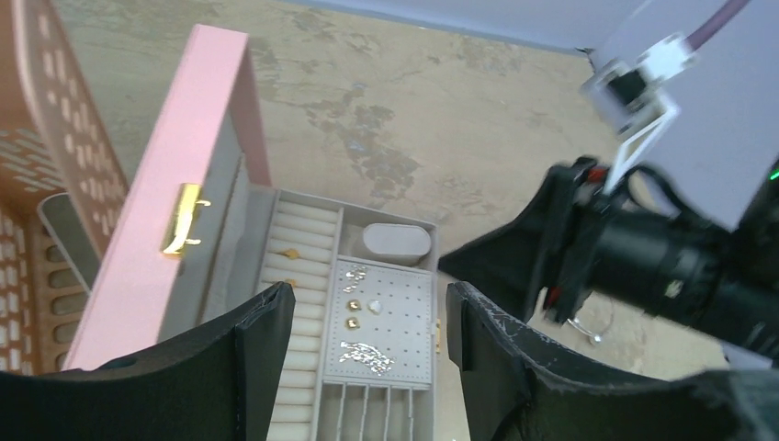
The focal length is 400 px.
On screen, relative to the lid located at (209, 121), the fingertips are lower.
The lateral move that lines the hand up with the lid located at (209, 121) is 78 mm to the left.
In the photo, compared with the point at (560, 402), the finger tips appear higher.
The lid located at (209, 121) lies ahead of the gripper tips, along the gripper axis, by 76 mm.
